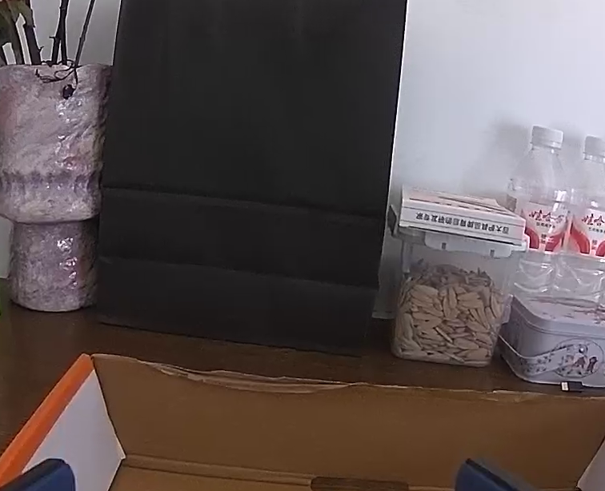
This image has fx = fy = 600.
* **the tin seen at (562, 339)–the black paper bag seen at (254, 167) distance:** 31 cm
* **pixel (49, 226) to pixel (52, 78) straight line:** 14 cm
* **farther of the open cardboard box seen at (350, 415) and pixel (52, 78):** pixel (52, 78)
* **depth of pixel (334, 423):** 32 cm
* **distance from camera to the black paper bag seen at (254, 167):** 51 cm
* **viewer distance to the tin seen at (562, 339):** 50 cm
* **depth to pixel (33, 110):** 49 cm
